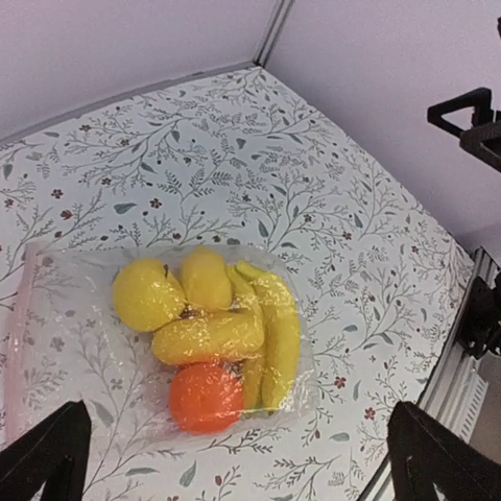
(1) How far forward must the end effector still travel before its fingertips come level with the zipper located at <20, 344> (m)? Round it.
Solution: About 0.19 m.
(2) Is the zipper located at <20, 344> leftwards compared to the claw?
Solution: Yes.
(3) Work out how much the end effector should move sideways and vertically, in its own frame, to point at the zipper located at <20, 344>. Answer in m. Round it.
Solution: Left 0.24 m, down 0.15 m.
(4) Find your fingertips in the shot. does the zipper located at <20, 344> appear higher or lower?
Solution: Higher.
